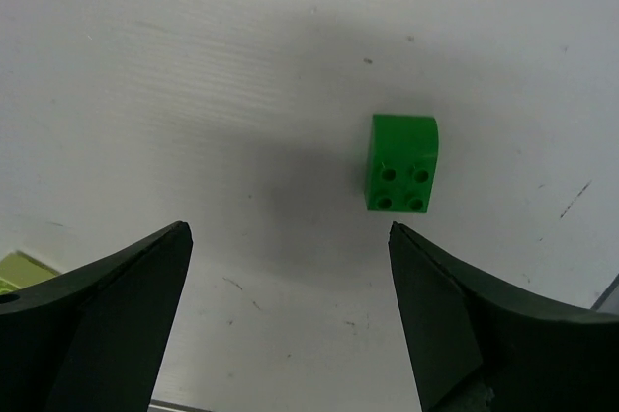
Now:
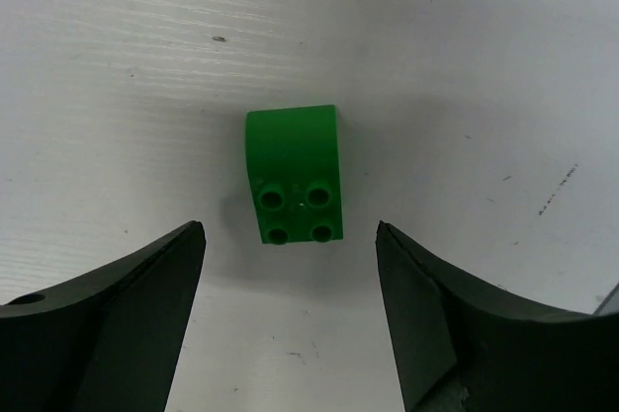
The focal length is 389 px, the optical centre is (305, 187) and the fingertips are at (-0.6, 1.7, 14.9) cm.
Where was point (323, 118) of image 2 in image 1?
[428, 125]
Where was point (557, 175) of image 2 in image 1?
[576, 188]
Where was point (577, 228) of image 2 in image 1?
[586, 232]
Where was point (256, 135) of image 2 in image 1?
[381, 132]
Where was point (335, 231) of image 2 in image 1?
[425, 204]
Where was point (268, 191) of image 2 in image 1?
[388, 168]
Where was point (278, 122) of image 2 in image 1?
[396, 124]
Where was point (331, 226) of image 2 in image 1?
[424, 200]
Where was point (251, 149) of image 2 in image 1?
[377, 141]
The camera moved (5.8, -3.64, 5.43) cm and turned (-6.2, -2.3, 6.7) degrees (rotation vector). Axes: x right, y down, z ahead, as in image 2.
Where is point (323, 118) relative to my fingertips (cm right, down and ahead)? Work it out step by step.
In image 1: (428, 125)
Lens distortion: small
Without the rotation = (428, 125) rotated by (6.2, 2.3, -6.7) degrees = (438, 64)
Parallax in x = 438 - 323 = 115 px
Pixels from centre = 438 - 305 = 133 px
Depth = (focal length · move right - pixels from centre · move ahead) / parallax = (389 · 5.8 - 133 · 5.43) / 115 = (2256.2 - 722.19) / 115 = 1534.01 / 115 = 13.3 cm
Right of the camera = (x - centre x) · depth / focal length = (323 - 305) · 13.3 / 389 = 0.6 cm
Down from the camera = (y - centre y) · depth / focal length = (118 - 187) · 13.3 / 389 = -2.4 cm
From the fingertips = (right, down, depth) - fingertips = (0.6, -2.4, 13.3) - (-0.6, 1.7, 14.9) = (1.2, -4.1, -1.6) cm
Would closing now pinch that exact spot? no
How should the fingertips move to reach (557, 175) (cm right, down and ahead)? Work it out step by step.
In image 1: (576, 188)
Lens distortion: small
Without the rotation = (576, 188) rotated by (6.2, 2.3, -6.7) degrees = (598, 111)
Parallax in y = 111 - 175 = -64 px
Pixels from centre = 111 - 187 = -76 px
Depth = (focal length · move down - pixels from centre · move ahead) / parallax = (389 · (-3.64) - (-76) · 5.43) / (-64) = (-1415.96 - (-412.68)) / (-64) = -1003.28 / (-64) = 15.7 cm
Right of the camera ≈ 10.3 cm
Down from the camera ≈ -0.5 cm
From the fingertips = (right, down, depth) - fingertips = (10.3, -0.5, 15.7) - (-0.6, 1.7, 14.9) = (10.9, -2.2, 0.8) cm
Would closing now pinch that exact spot? no
